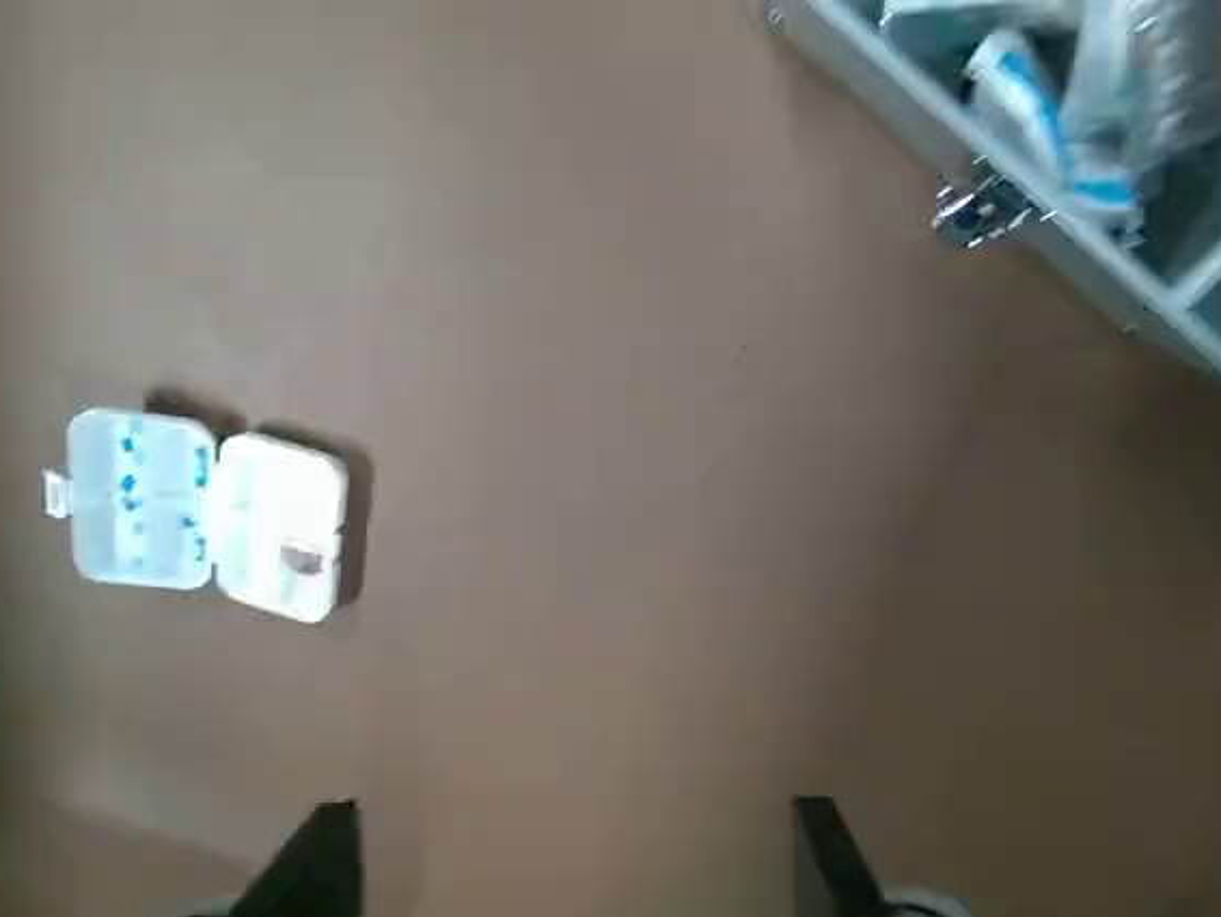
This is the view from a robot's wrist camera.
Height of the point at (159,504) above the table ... 0.9 inches.
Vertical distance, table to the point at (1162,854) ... 0.0 inches.
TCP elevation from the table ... 12.4 inches.
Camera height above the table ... 17.1 inches.
